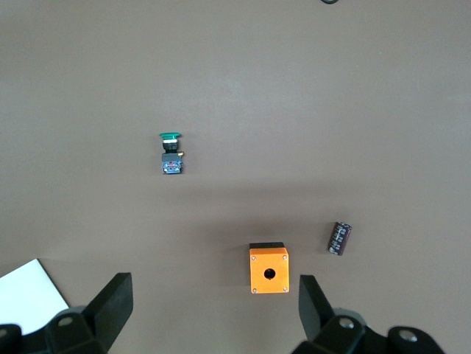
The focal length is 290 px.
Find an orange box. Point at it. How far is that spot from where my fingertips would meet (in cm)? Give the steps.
Where the fingertips would meet: at (218, 282), depth ≈ 16.4 cm
Orange box: at (268, 256), depth ≈ 53.7 cm
Forward = object depth - fingertip depth = 53.7 - 16.4 = 37.3 cm
Right of the fingertips ≈ 7.0 cm
Down from the fingertips ≈ 8.7 cm
Distance = √(forward² + right² + down²) = √(37.3² + 7.0² + 8.7²) = 38.9 cm
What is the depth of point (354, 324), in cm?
10.4
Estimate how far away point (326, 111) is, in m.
0.55
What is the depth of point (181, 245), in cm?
59.6
